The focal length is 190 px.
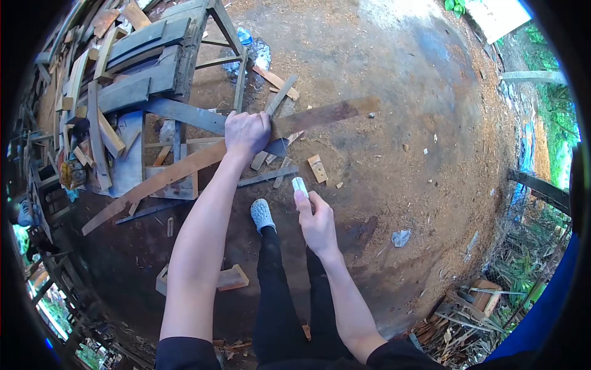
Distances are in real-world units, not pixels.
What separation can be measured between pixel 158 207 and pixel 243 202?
709 millimetres

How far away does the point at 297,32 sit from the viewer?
2.816 feet

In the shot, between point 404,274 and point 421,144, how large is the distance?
48.91 inches

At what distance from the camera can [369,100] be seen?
1.358 ft

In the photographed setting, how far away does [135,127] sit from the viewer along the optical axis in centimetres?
38.0

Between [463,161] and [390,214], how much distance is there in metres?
0.99

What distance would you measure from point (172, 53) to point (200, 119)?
0.23 m

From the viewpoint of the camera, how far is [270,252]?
2.947ft

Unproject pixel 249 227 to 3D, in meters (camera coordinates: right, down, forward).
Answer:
(-0.314, 0.255, 1.215)

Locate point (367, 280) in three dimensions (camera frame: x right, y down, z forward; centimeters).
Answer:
(61.9, 79.3, 142.6)

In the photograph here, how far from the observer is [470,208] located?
56.66 inches

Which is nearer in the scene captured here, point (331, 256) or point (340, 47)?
point (331, 256)

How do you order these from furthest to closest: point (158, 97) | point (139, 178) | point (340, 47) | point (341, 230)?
1. point (341, 230)
2. point (340, 47)
3. point (139, 178)
4. point (158, 97)

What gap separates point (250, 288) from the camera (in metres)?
1.37

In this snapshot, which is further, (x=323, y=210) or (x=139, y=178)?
(x=139, y=178)

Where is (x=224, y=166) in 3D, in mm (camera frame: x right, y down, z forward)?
(-137, -43, 340)

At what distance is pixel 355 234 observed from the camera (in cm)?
129.1

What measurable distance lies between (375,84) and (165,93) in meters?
1.15

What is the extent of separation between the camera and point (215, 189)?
0.30 m

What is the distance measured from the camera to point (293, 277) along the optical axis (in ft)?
4.19

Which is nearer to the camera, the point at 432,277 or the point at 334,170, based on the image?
the point at 334,170

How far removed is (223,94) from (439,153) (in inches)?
63.91

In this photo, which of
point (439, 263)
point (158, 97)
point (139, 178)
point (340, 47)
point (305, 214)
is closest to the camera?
point (305, 214)
